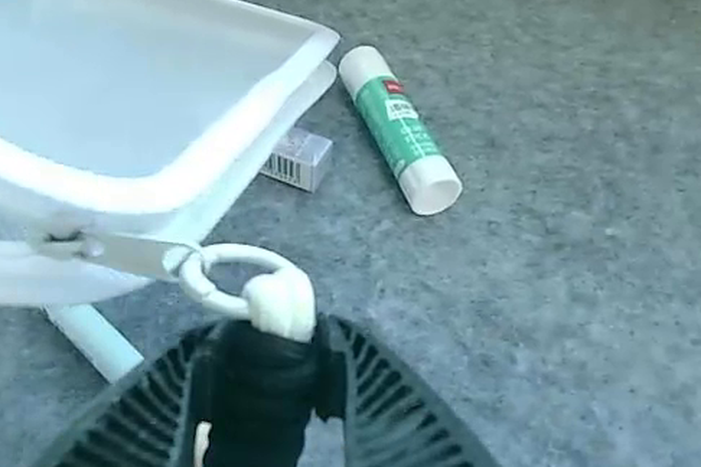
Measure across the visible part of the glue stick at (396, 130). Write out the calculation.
Real size ≈ 1.9 cm
Opposite edges: (376, 142), (419, 117)
Size in pixels = √((419 − 376)² + (142 − 117)²) = 50 px
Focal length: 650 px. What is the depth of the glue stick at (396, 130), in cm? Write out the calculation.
Distance = focal length × real size ÷ size in pixels = 650 × 1.9 ÷ 50 = 24.7 cm
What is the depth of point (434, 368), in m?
0.202
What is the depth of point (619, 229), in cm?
23.7
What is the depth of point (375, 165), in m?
0.256
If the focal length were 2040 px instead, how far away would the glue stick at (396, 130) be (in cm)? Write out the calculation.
Distance = focal length × real size ÷ size in pixels = 2040 × 1.9 ÷ 50 = 77.5 cm
